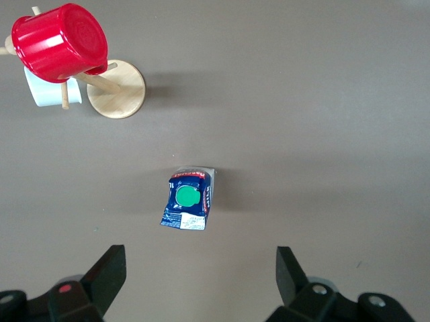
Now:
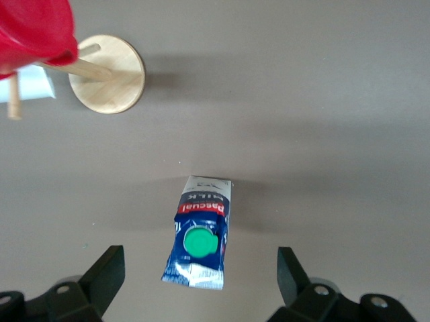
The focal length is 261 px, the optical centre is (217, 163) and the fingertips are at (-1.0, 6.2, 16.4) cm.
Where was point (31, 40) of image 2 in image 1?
[87, 56]
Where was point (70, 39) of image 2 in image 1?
[105, 57]
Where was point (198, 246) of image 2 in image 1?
[186, 198]
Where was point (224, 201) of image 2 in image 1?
[206, 174]
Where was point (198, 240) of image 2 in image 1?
[186, 194]
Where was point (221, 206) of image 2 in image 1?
[202, 173]
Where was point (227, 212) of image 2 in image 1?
[209, 183]
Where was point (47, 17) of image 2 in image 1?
[94, 44]
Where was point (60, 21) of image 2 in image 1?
[101, 46]
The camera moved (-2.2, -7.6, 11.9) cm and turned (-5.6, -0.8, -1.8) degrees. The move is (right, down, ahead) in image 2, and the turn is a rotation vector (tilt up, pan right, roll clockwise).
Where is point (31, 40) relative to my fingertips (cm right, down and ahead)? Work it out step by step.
Same point in image 1: (87, 56)
Lens distortion: small
With the camera's turn undone = (87, 56) rotated by (5.6, 0.8, 1.8) degrees = (89, 22)
Shift in x = 89 - 31 = 58 px
Pixels from centre = 89 - 217 = -128 px
Depth = (focal length * move right - pixels from centre * move ahead) / shift = (261 * (-2.2) - (-128) * 11.9) / 58 = (-574.2 - (-1523.2)) / 58 = 949 / 58 = 16.4 cm
Right of the camera = (x - centre x) * depth / focal length = (31 - 217) * 16.4 / 261 = -11.7 cm
Down from the camera = (y - centre y) * depth / focal length = (40 - 163) * 16.4 / 261 = -7.7 cm
Offset = (right, down, depth) - fingertips = (-11.7, -7.7, 16.4) - (-1.0, 6.2, 16.4) = (-10.7, -13.9, 0.0) cm
If I closed now, would that point be between the fingertips? no
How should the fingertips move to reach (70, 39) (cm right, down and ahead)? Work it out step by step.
Same point in image 1: (105, 57)
Lens distortion: small
With the camera's turn undone = (105, 57) rotated by (5.6, 0.8, 1.8) degrees = (108, 23)
Shift in x = 108 - 70 = 38 px
Pixels from centre = 108 - 217 = -109 px
Depth = (focal length * move right - pixels from centre * move ahead) / shift = (261 * (-2.2) - (-109) * 11.9) / 38 = (-574.2 - (-1297.1)) / 38 = 722.9 / 38 = 19.0 cm
Right of the camera = (x - centre x) * depth / focal length = (70 - 217) * 19.0 / 261 = -10.7 cm
Down from the camera = (y - centre y) * depth / focal length = (39 - 163) * 19.0 / 261 = -9.0 cm
Offset = (right, down, depth) - fingertips = (-10.7, -9.0, 19.0) - (-1.0, 6.2, 16.4) = (-9.7, -15.2, 2.6) cm
If I closed now, would that point be between the fingertips? no
